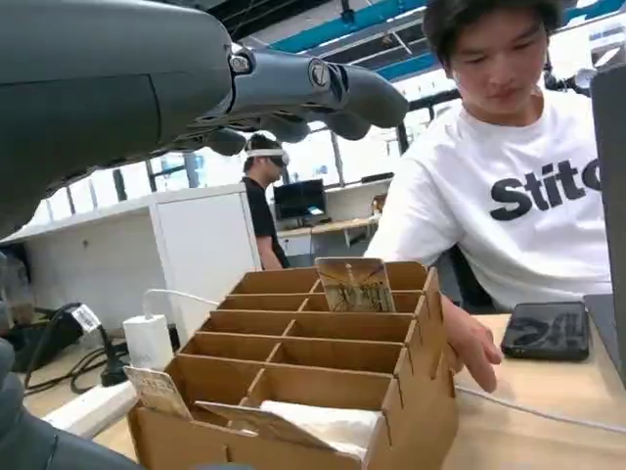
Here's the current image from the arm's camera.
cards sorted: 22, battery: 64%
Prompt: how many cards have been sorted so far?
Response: 22 cards

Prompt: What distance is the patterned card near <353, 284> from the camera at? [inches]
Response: Looks like 12.0 inches.

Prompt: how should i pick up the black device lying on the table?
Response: grip it gently by the edges

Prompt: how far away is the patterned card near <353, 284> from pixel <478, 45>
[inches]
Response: The distance is about 18.2 inches.

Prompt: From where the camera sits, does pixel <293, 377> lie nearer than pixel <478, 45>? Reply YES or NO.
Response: YES

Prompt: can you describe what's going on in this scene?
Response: a dark robotic hand reaches over a desk in a bright office or lab. a person in a white t-shirt sits across the desk looking down, and someone in a dark top stands in the background wearing a headset. there are also cables and some electronics around.

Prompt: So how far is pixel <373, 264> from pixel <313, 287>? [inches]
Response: I get 3.1 inches.

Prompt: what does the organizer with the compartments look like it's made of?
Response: it looks like brown cardboard or thin fiberboard.

